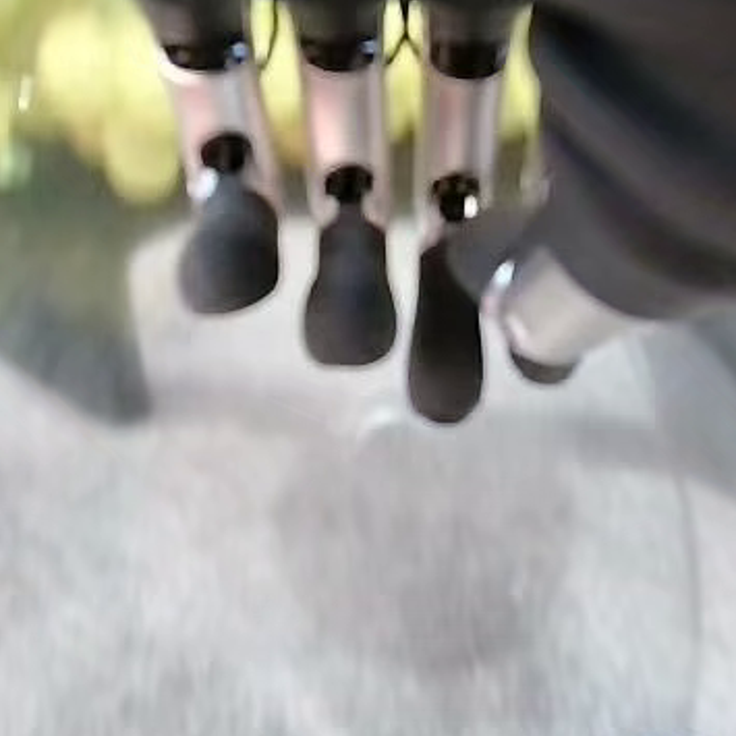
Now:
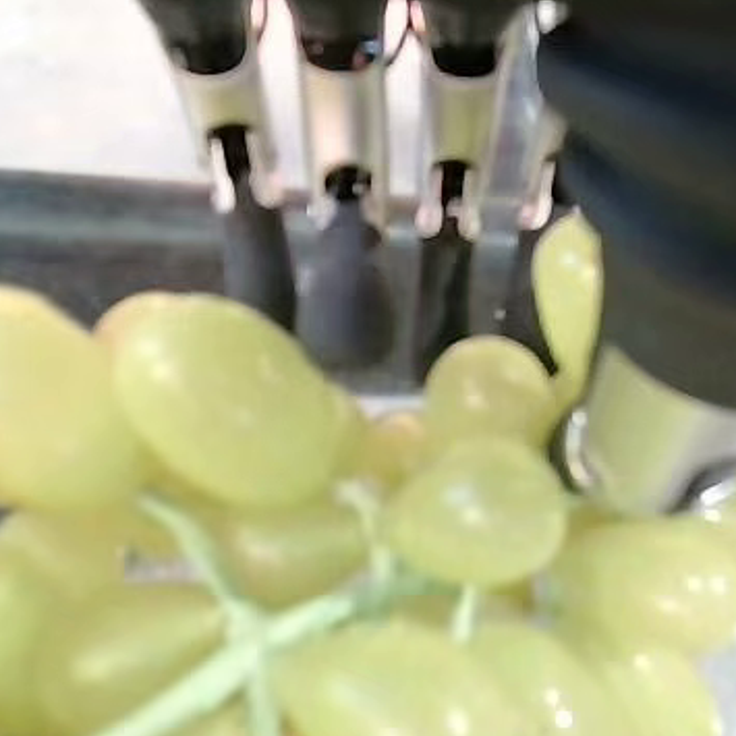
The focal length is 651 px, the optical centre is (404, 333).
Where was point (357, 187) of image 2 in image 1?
on the gripper
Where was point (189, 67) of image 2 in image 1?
on the gripper
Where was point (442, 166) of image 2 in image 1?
on the gripper
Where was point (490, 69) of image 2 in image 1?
on the gripper
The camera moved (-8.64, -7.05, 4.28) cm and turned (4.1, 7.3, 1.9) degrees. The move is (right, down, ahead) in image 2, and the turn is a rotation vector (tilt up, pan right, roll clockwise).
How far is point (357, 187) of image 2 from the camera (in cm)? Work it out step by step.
In image 1: it moves with the camera, so can't triangulate
Depth by eye ≈ 13.5 cm
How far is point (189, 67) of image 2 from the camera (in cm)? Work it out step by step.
In image 1: it moves with the camera, so can't triangulate
Depth by eye ≈ 10.7 cm
